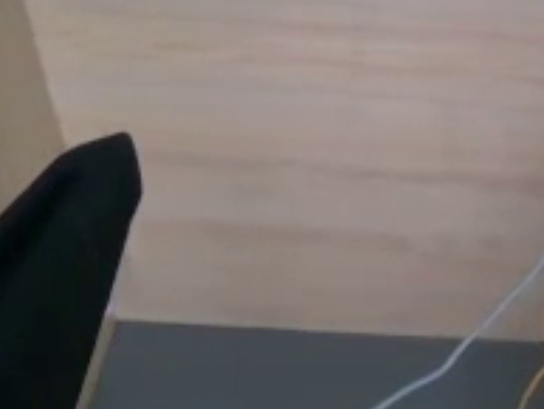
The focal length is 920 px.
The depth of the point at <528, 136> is 40 in.
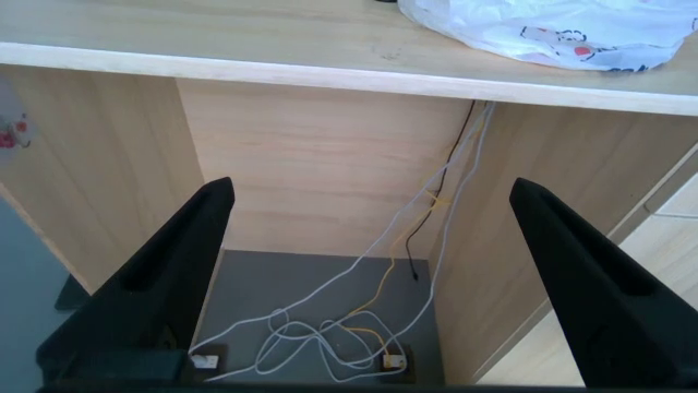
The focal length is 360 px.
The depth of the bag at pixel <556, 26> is 13 in.
